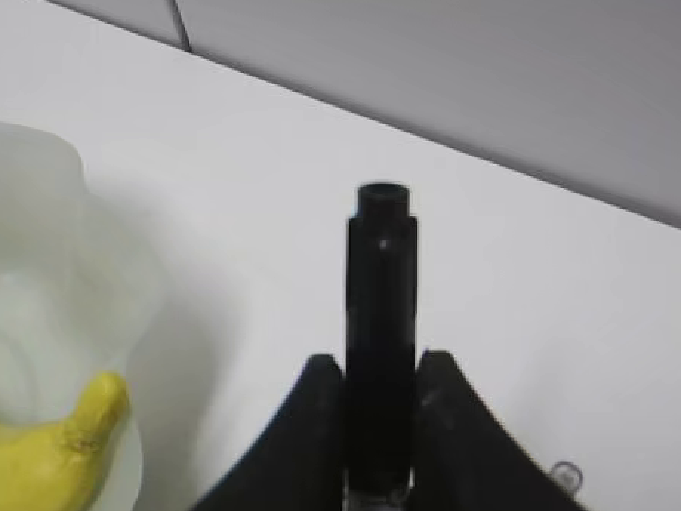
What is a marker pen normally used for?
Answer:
Writing or drawing
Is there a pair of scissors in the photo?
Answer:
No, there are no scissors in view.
What is the depth value of the black-capped pen at pixel (382, 271)? Reply in plain English.
Answer:
The distance between the lens and the black-capped pen at pixel (382, 271) is 10.1 cm.
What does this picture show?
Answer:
A dark gripper holds a black, pen-like cylinder upright over a white surface, with a translucent white container holding something yellow at the left.
please estimate depth for pixel (570, 65)
Reply in plain English.
Answer:
Seen from the camera, pixel (570, 65) lies at a depth of 25.9 cm.
Depth to pixel (202, 357), please. Reply in plain English.
Answer:
The camera is separated from pixel (202, 357) by 27.8 cm.
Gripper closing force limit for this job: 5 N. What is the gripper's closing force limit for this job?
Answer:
The closing force limit is 5 N.
